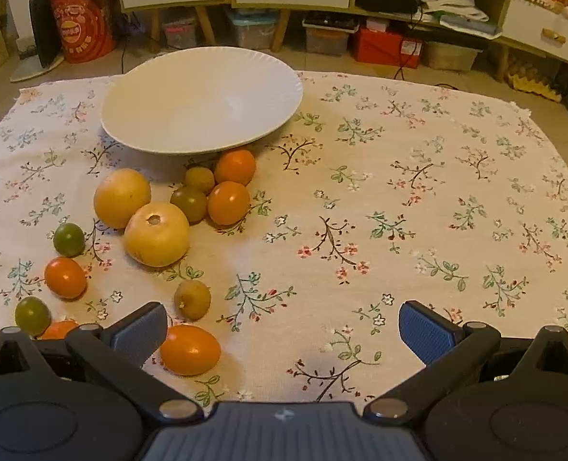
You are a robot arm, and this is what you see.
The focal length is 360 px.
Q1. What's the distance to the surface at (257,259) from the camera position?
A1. That's 26.5 cm.

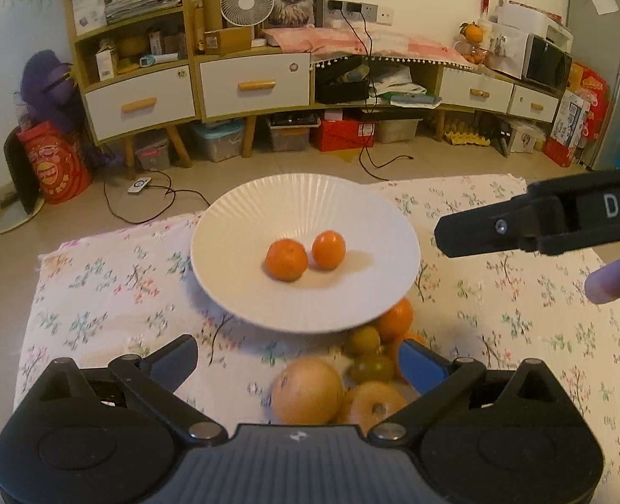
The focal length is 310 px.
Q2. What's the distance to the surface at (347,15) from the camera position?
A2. That's 102.2 cm.

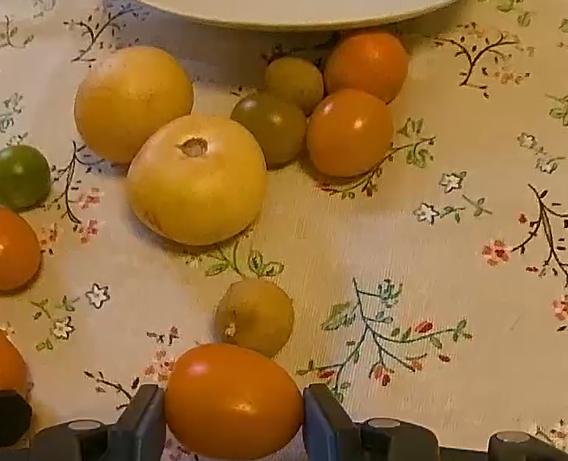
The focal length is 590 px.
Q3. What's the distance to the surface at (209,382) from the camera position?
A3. That's 13.5 cm.

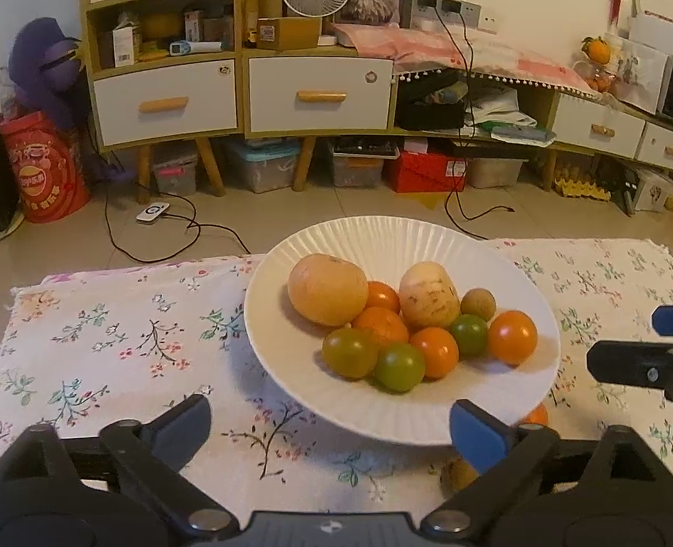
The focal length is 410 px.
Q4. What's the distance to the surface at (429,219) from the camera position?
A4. That's 107.6 cm.

